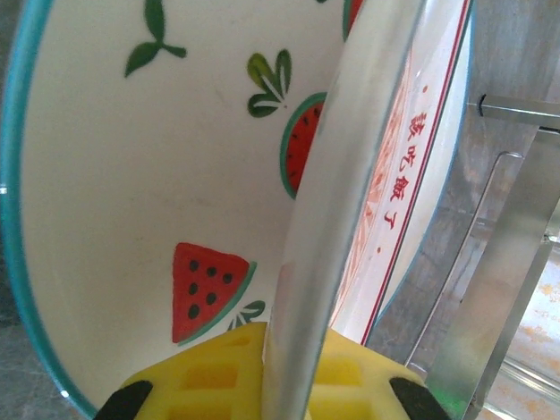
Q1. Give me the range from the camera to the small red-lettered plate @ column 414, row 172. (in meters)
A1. approx. 0.181m

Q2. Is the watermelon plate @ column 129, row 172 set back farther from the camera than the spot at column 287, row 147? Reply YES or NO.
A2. NO

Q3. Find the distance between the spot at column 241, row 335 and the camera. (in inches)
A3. approx. 3.2in

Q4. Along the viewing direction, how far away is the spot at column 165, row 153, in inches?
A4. approx. 3.3in

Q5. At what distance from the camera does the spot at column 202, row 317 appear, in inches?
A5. approx. 4.4in

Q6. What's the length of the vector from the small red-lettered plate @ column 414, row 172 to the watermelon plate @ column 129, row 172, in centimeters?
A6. approx. 14.6cm

